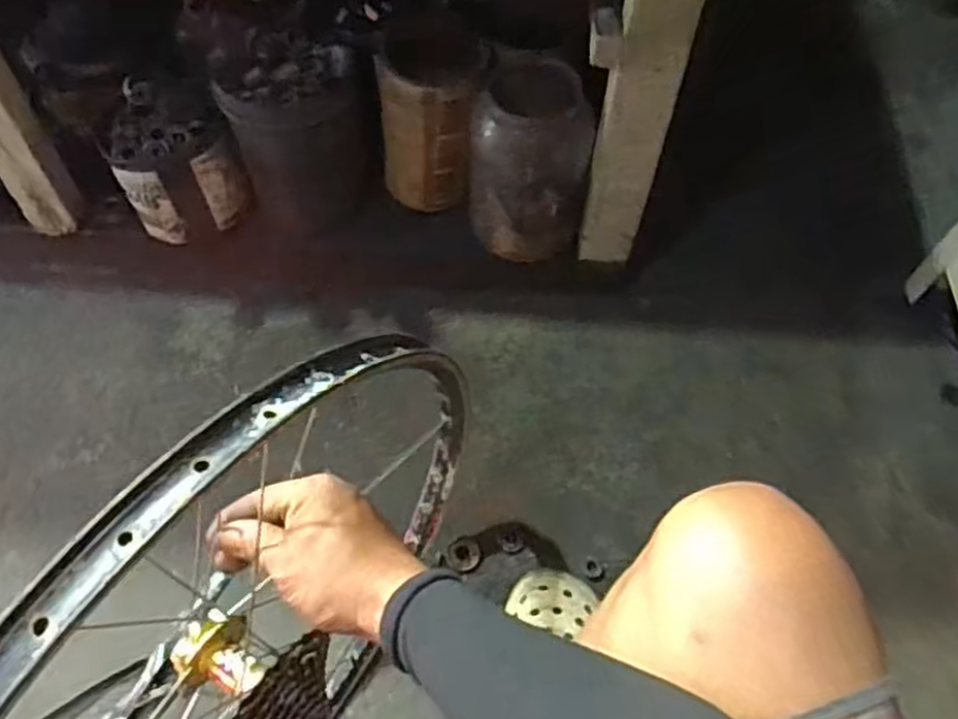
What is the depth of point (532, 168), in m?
0.886
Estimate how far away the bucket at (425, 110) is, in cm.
96.4
